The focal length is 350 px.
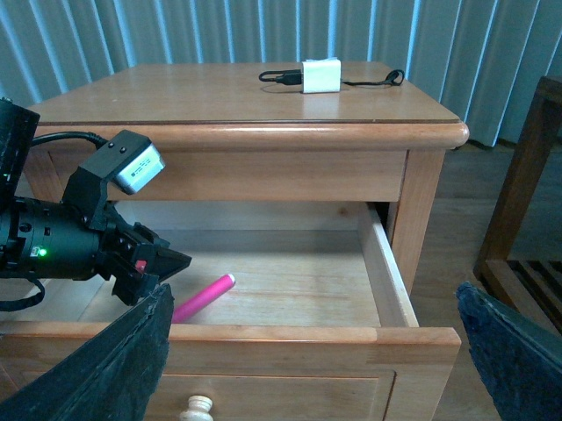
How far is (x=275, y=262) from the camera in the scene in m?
0.466

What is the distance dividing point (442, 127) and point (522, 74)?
5.092 feet

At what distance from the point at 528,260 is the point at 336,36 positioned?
107.9cm

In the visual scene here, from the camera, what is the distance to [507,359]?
0.081 metres

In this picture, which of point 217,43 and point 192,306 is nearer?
point 192,306

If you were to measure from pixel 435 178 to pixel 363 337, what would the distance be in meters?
0.208

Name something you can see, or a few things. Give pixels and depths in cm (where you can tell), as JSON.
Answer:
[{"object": "open drawer", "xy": [385, 272], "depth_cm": 35.6}, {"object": "honey-brown cabinet", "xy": [219, 96]}]

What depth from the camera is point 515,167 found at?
75.4cm

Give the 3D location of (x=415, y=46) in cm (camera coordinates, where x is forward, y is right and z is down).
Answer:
(144.2, 55.7, -70.3)

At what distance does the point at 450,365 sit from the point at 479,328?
17.5 cm

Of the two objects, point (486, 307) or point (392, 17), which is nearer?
point (486, 307)

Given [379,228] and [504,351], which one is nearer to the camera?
[504,351]

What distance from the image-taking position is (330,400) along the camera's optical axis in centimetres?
26.1

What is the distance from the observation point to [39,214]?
0.238 metres

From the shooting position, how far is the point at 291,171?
1.198 feet

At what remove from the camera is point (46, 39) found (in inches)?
53.50

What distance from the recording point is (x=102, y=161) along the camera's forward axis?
0.864ft

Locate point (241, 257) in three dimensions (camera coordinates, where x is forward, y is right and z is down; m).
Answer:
(0.477, -0.056, 0.058)
